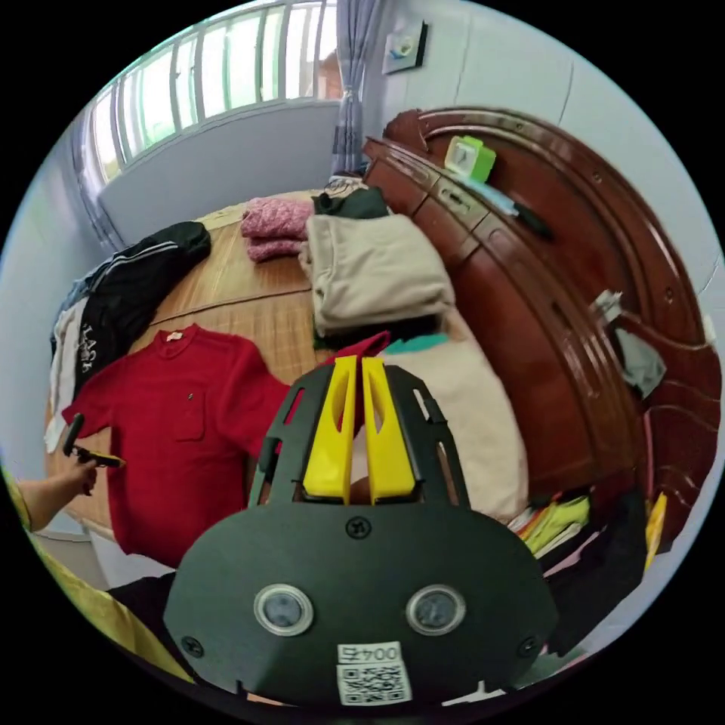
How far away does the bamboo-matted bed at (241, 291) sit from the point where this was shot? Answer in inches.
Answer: The bamboo-matted bed at (241, 291) sits 26.8 in from the camera.
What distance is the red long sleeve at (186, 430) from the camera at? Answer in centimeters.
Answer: In camera coordinates, the red long sleeve at (186, 430) has a depth of 46.4 cm.
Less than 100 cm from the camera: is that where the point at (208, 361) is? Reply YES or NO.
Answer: YES
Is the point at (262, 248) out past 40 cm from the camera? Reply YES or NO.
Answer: YES
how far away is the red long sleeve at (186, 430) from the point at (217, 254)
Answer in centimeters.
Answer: As the crow flies, the point at (217, 254) to the red long sleeve at (186, 430) is 80.1 cm.
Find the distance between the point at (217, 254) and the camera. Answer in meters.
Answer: The camera sees the point at (217, 254) at a depth of 0.771 m.
